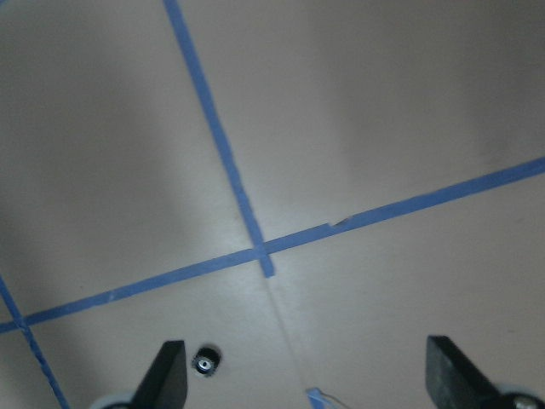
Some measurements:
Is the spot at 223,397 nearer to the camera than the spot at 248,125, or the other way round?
The spot at 248,125.
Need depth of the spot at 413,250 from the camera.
27.7 centimetres.
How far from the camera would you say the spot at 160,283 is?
32.2 centimetres.
